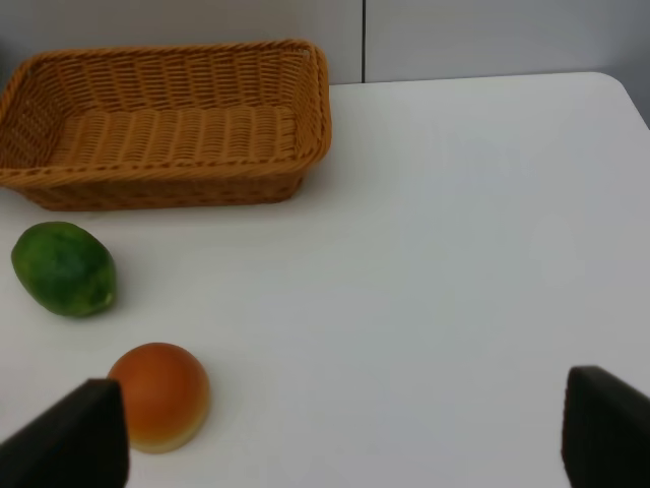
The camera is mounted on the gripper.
my fingertips and the green fruit near <64, 268>: how far apart? Reply in plain English.

The green fruit near <64, 268> sits 370 millimetres from the gripper's fingertips.

Work out how far the peach-like fruit near <160, 394> is from the camera's viewpoint. Reply in plain English.

The camera is separated from the peach-like fruit near <160, 394> by 376 millimetres.

In this wrist-cam shot, is the peach-like fruit near <160, 394> on the left or the right side of the fingers? Reply in plain English.

Horizontally, the peach-like fruit near <160, 394> is offset from the gripper to the left.

